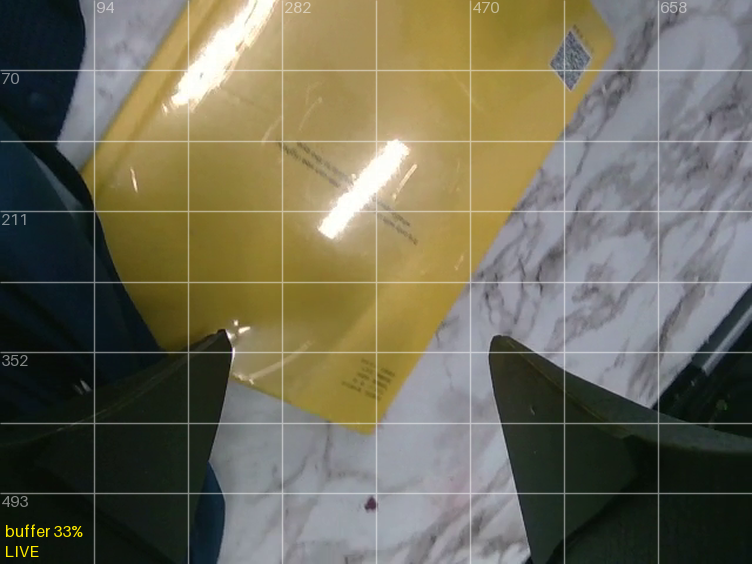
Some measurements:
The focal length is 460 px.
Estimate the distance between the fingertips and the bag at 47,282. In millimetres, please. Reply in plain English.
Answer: The bag at 47,282 sits 87 mm from the gripper's fingertips.
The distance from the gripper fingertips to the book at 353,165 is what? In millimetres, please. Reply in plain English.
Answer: The book at 353,165 sits 70 mm from the gripper's fingertips.
